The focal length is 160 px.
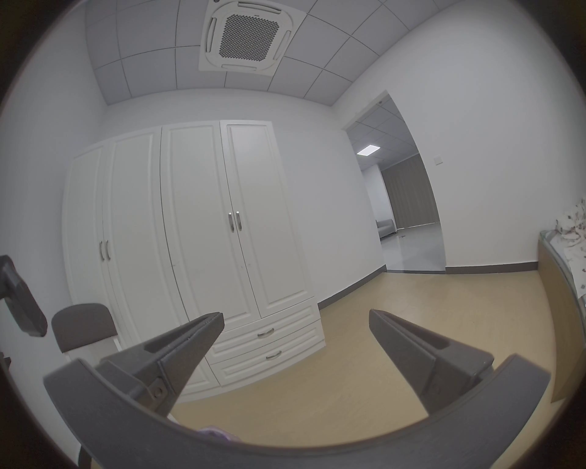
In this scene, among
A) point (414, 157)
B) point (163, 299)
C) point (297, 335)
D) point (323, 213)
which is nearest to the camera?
point (163, 299)

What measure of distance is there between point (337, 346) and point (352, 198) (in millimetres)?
1791

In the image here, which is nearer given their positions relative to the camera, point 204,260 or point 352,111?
point 204,260

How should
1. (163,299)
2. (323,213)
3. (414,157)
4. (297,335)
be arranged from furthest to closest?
(414,157)
(323,213)
(297,335)
(163,299)

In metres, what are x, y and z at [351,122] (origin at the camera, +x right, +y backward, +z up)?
(0.950, -2.154, 1.812)

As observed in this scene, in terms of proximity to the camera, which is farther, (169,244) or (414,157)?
(414,157)

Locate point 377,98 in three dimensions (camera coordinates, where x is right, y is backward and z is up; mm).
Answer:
(1203, -1648, 1938)

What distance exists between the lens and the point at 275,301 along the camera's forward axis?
0.935 meters

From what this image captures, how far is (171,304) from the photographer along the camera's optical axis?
0.677 metres

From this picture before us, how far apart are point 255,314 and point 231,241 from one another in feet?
1.491

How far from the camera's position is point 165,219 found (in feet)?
2.344

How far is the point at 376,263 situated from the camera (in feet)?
7.223

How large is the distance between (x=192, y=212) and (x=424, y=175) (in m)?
6.225

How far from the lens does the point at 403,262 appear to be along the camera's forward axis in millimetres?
2299

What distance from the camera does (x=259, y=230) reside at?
3.105 feet

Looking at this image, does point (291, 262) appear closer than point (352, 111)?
Yes

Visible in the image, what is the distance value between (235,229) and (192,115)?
138.8 centimetres

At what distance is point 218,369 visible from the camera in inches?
28.19

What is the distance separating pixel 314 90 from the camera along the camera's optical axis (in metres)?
1.891

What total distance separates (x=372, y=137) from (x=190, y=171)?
4227 mm

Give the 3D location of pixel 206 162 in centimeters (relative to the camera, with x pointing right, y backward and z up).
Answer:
(-52.4, -84.0, 43.7)

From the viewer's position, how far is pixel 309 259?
1.689 metres

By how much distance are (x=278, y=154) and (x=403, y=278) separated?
2035 mm
